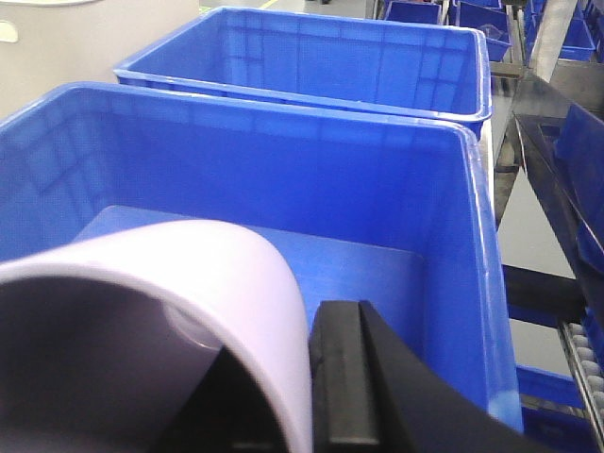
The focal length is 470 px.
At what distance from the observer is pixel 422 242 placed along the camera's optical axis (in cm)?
50.2

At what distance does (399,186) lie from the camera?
0.472 metres

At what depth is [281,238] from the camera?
53.3 cm

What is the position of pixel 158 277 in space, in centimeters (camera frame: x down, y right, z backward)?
(1.2, -2.5, -8.2)

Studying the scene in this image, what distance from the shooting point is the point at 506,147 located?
2.473 ft

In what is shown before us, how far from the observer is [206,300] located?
0.266 feet

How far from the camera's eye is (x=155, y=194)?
0.552m

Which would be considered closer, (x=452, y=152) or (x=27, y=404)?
(x=27, y=404)

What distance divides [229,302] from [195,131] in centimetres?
42.6

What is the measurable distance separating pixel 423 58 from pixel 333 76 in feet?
0.472

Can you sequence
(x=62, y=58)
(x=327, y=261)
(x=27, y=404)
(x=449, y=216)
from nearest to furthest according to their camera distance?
(x=27, y=404)
(x=449, y=216)
(x=327, y=261)
(x=62, y=58)

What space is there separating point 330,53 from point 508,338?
0.602m

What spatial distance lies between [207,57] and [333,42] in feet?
0.653

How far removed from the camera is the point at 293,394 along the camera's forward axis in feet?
0.263

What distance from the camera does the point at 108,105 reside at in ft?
1.621

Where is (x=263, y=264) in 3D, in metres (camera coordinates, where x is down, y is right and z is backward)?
(0.014, -0.009, -0.116)

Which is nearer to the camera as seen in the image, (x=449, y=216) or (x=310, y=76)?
(x=449, y=216)

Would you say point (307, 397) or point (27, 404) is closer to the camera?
point (307, 397)

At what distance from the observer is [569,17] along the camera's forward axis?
0.665 metres

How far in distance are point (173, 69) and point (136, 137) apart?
17.1 centimetres

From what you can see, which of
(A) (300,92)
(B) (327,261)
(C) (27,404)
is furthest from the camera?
(A) (300,92)

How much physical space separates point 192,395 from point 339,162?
38.6cm

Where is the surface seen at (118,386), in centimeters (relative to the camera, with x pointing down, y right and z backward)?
(5.0, -5.1, -13.3)
